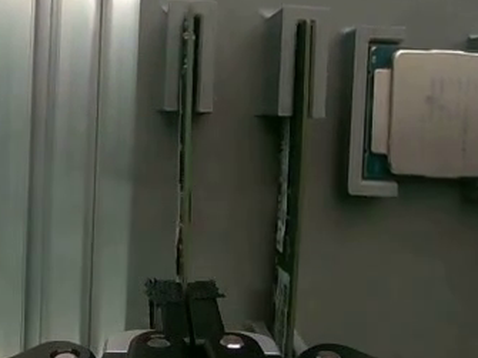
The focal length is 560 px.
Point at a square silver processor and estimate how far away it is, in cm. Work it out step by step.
Pixel: (444, 91)
Opposite edges: (438, 177), (444, 51)
Apparent size = sqrt((444 - 438)**2 + (177 - 51)**2) = 126 px
Real size ~ 4.3 cm
Distance from the camera = focal length * real size / apparent size = 560 * 4.3 / 126 = 19.1 cm
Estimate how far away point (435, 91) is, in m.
0.189
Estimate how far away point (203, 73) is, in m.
0.178
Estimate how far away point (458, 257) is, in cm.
20.4
